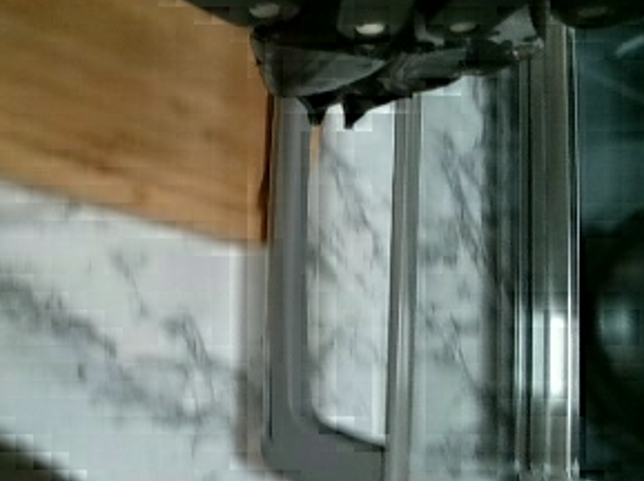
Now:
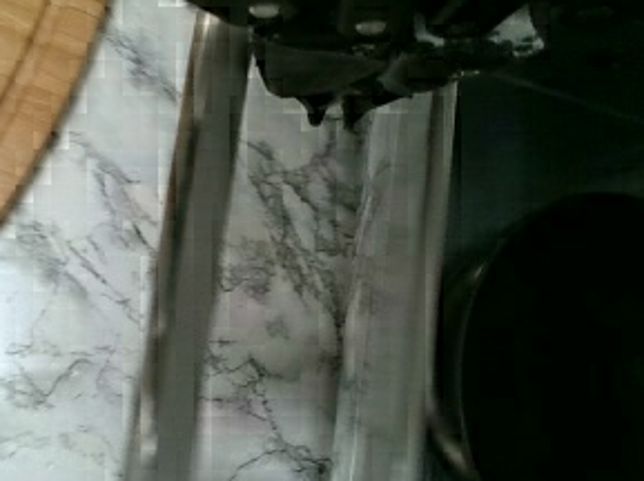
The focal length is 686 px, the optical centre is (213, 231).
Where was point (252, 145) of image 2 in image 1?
[436, 134]
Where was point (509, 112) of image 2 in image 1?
[605, 104]
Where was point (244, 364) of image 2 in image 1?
[446, 323]
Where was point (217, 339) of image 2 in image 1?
[428, 305]
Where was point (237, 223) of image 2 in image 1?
[435, 205]
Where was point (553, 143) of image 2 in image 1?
[628, 129]
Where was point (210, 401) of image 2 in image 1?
[428, 357]
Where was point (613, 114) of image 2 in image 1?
out of view
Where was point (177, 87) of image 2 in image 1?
hidden
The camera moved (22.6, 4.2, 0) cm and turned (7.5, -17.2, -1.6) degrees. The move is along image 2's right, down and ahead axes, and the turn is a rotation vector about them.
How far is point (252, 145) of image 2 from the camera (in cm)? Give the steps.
Match in image 1: (436, 134)
Lens distortion: small
With the camera's turn undone = (436, 134) rotated by (-7.5, 17.2, 1.6) degrees = (695, 227)
Disparity in x = 695 − 252 = 443 px
Pixels from centre = 695 − 213 = 482 px
Depth = (focal length × move right − pixels from centre × move ahead) ÷ disparity = (686 × 22.6 − 482 × 0) ÷ 443 = (15503.6 − 0) ÷ 443 = 15503.6 ÷ 443 = 35.0 cm
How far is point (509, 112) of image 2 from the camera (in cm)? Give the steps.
Match in image 1: (605, 104)
Lens distortion: small
With the camera's turn undone = (605, 104) rotated by (-7.5, 17.2, 1.6) degrees = (939, 191)
Disparity in x = 939 − 509 = 430 px
Pixels from centre = 939 − 213 = 726 px
Depth = (focal length × move right − pixels from centre × move ahead) ÷ disparity = (686 × 22.6 − 726 × 0) ÷ 430 = (15503.6 − 0) ÷ 430 = 15503.6 ÷ 430 = 36.1 cm
